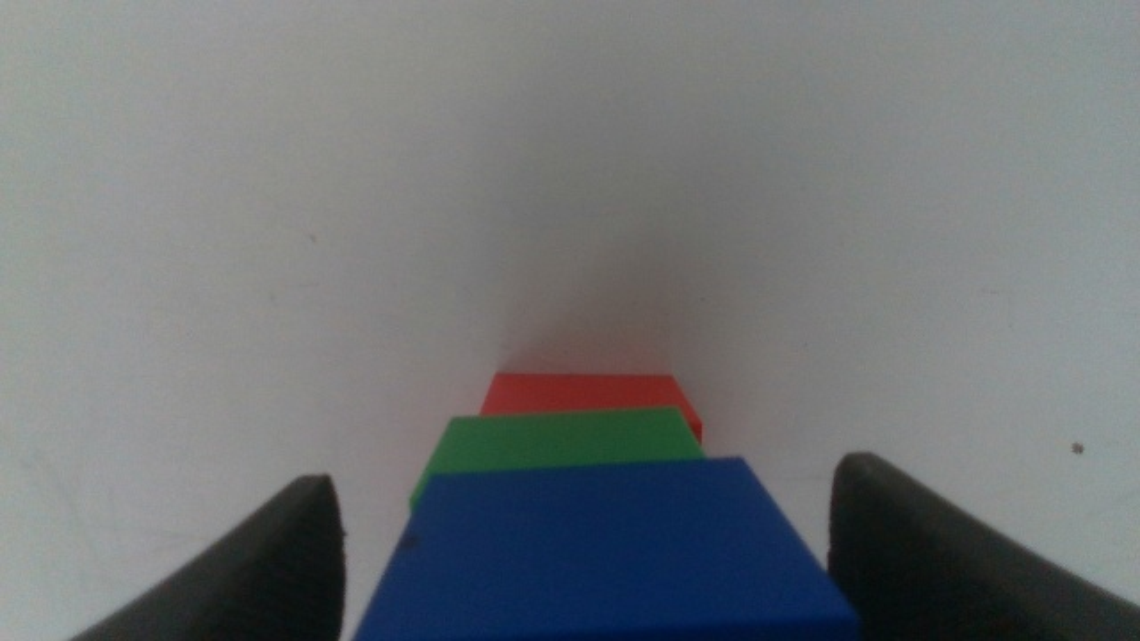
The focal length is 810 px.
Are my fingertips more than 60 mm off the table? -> Yep.
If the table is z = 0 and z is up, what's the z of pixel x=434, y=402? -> 0 mm.
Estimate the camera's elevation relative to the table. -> 210 mm.
